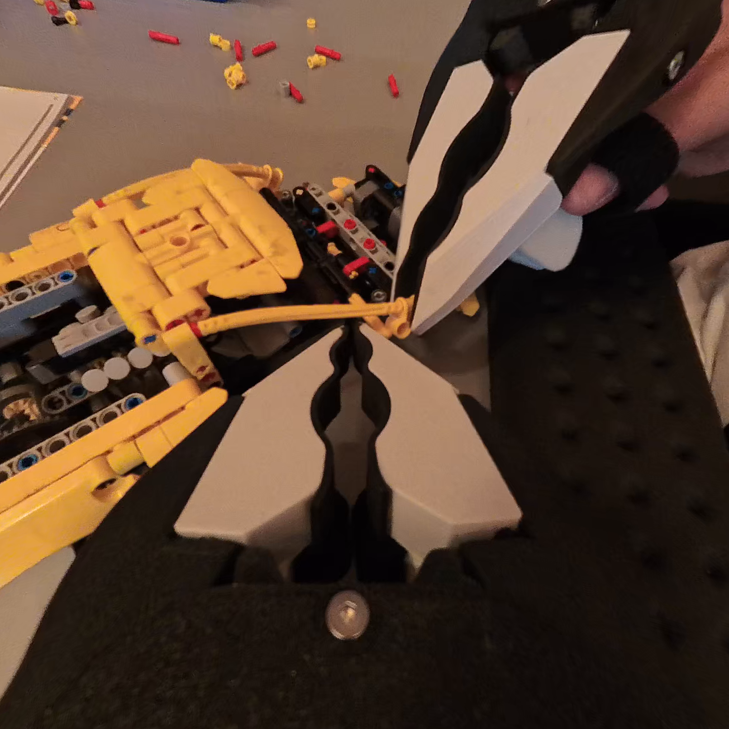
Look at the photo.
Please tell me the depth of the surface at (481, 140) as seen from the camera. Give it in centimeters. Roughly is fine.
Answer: 14cm
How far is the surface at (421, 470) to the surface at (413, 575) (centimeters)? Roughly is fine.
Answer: 9cm
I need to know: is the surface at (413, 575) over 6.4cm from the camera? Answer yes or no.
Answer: yes
